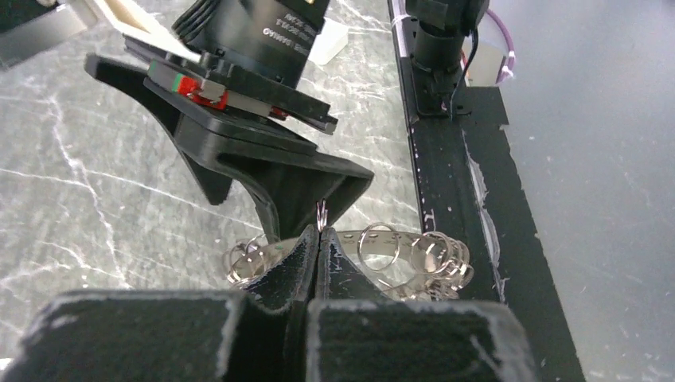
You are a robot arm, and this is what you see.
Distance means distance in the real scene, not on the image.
What distance is there between point (537, 255) and point (193, 278)? 35.6 centimetres
How much farther off is point (537, 255) than point (269, 228)? 17.6 centimetres
what depth is point (193, 278) at 35.9 centimetres
Less than 26 centimetres between the lens and point (407, 95)? Return a boolean. False
From the camera's point of view, which is nearer: point (468, 72) or point (528, 294)? Point (528, 294)
